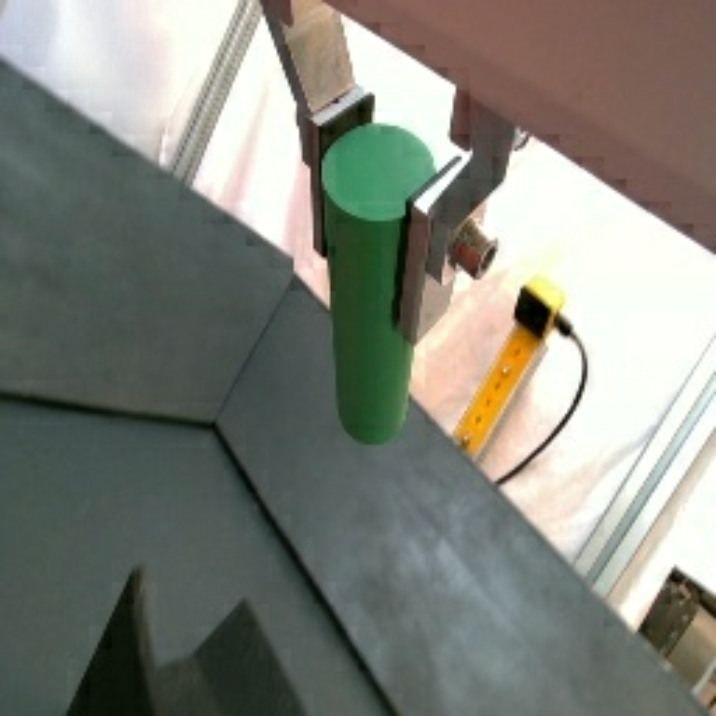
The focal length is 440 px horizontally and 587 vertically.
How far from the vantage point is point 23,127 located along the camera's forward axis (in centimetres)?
36.4

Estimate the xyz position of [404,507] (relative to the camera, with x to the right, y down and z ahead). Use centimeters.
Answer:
(5.7, 11.4, 45.7)

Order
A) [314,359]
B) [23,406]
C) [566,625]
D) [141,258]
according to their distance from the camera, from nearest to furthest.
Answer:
1. [23,406]
2. [566,625]
3. [141,258]
4. [314,359]

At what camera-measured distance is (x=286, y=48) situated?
0.115 meters

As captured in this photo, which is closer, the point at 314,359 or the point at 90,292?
the point at 90,292

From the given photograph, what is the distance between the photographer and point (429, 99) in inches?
27.08

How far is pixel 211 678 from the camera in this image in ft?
0.899

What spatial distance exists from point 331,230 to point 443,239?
3.4 cm

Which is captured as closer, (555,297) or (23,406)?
(23,406)

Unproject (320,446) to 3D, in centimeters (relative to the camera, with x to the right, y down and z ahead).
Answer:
(-3.3, 7.2, 49.4)

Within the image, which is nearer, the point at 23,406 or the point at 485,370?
the point at 23,406

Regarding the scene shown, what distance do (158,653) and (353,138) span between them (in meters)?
0.267

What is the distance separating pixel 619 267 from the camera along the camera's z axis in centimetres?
52.9

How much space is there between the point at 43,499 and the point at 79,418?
92 millimetres

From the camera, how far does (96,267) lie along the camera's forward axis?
1.328 feet

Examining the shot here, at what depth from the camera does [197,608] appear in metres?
0.319

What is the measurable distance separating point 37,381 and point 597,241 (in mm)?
608

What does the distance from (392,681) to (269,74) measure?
844 mm

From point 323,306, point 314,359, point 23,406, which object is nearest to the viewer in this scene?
point 23,406

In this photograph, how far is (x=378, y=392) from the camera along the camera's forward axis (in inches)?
6.46

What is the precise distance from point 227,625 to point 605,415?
1.490 feet

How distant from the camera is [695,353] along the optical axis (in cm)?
48.2

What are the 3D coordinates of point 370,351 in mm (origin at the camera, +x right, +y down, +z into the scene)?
(7, -3, 148)
